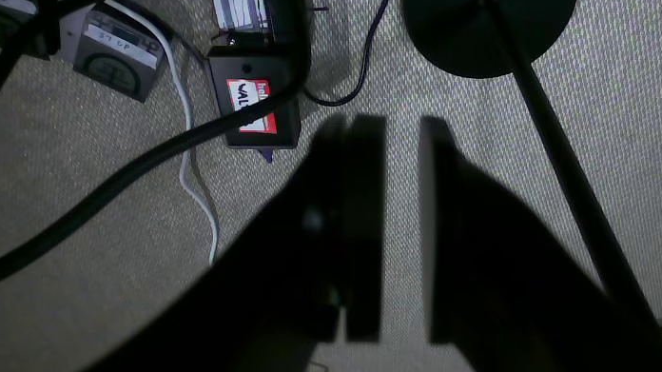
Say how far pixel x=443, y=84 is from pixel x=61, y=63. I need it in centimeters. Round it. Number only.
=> 50
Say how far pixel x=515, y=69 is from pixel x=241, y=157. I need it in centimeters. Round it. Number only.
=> 45
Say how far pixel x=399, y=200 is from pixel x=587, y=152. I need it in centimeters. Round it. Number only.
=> 30
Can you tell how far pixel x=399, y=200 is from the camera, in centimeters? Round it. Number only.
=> 84
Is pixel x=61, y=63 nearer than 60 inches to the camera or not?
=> yes
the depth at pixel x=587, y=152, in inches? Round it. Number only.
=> 30
